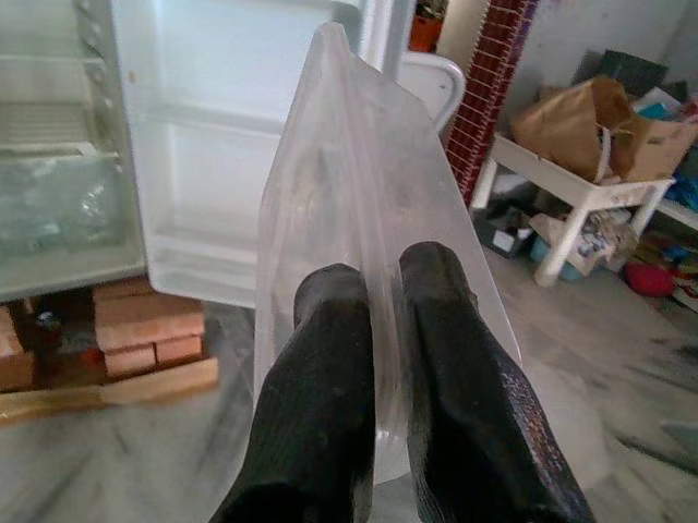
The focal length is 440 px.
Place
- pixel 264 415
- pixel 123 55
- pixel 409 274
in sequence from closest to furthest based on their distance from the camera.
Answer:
1. pixel 264 415
2. pixel 409 274
3. pixel 123 55

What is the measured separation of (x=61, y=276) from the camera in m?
0.855

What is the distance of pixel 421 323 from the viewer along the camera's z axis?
2.86 inches

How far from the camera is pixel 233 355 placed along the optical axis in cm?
106.7

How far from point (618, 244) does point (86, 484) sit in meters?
1.662

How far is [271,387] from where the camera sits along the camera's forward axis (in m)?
0.065

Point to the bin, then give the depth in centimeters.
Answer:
(360, 219), 9.9 centimeters

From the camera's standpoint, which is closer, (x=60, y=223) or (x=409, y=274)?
(x=409, y=274)

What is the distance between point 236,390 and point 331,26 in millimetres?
939

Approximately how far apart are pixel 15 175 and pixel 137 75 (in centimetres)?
37.1

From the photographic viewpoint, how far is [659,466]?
3.223 feet

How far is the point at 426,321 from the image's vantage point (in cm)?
7.2

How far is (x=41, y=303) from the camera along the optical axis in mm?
1035

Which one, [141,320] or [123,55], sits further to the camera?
[141,320]

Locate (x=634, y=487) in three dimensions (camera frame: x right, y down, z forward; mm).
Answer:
(600, 484, 932)

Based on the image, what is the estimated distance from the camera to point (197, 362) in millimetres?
944

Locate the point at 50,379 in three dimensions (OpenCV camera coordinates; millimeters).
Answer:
(-625, 249, 904)
